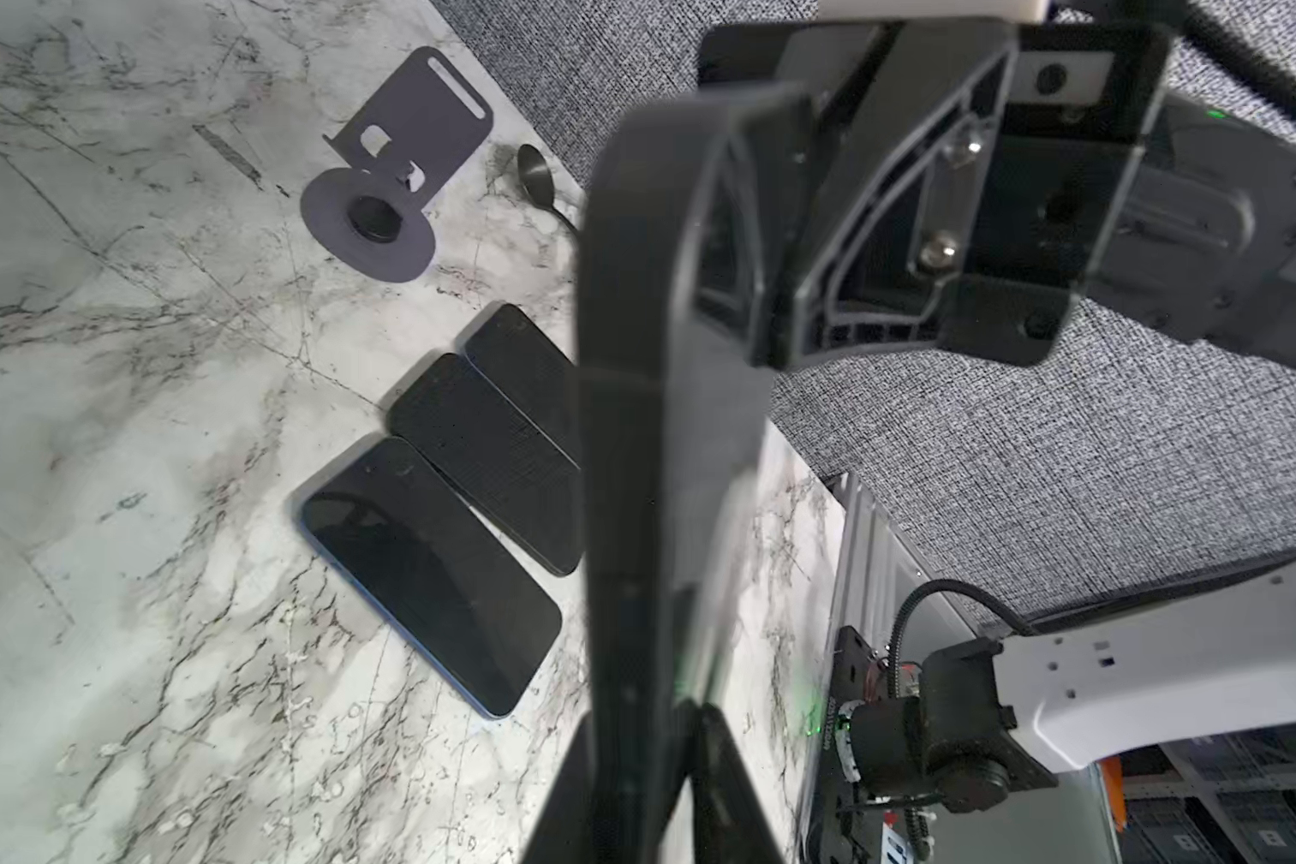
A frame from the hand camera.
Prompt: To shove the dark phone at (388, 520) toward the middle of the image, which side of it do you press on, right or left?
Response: left

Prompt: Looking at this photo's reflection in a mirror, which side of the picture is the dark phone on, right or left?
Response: right

